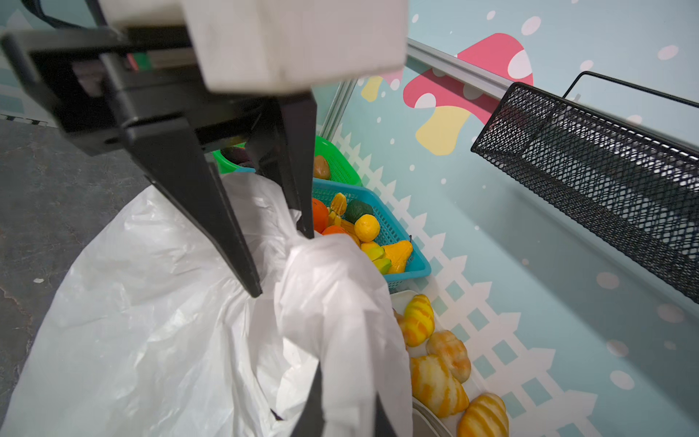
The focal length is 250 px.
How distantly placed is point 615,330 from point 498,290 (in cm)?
14.1

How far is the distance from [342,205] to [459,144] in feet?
0.894

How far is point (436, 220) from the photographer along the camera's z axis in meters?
0.540

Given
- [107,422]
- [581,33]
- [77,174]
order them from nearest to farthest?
1. [107,422]
2. [581,33]
3. [77,174]

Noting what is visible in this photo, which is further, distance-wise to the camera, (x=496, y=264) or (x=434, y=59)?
(x=434, y=59)

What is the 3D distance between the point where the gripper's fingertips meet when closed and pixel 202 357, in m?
0.073

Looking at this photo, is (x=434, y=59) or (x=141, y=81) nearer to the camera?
(x=141, y=81)

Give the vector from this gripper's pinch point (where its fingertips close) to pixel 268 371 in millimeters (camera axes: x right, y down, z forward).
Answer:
(-37, 27, 30)

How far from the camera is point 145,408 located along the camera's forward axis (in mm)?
110

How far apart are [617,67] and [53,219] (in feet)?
2.687

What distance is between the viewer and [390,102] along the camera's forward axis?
660 mm

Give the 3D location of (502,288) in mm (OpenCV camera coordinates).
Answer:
(284, 132, 436)

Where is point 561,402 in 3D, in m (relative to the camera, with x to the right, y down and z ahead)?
(0.330, 0.273, 0.370)

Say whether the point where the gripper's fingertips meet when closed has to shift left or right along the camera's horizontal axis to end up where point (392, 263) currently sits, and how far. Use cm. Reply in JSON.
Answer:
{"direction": "right", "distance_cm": 9.5}

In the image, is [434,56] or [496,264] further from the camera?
[434,56]

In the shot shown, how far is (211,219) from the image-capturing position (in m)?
0.096

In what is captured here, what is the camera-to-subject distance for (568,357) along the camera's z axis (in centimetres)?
36.7

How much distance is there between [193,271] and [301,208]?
6.5 cm

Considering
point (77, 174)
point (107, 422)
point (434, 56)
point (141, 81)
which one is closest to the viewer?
point (141, 81)

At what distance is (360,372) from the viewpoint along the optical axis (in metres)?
0.071

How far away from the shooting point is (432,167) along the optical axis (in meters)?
0.555

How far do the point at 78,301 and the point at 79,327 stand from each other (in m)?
0.011

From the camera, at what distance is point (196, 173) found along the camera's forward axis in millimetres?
89

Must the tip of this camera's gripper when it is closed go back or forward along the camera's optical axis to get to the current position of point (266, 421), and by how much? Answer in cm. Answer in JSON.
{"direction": "forward", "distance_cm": 2.0}

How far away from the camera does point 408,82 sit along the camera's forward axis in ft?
2.020

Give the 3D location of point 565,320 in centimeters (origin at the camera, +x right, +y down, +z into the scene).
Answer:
(33.8, 15.9, 37.1)

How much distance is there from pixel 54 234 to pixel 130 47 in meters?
0.417
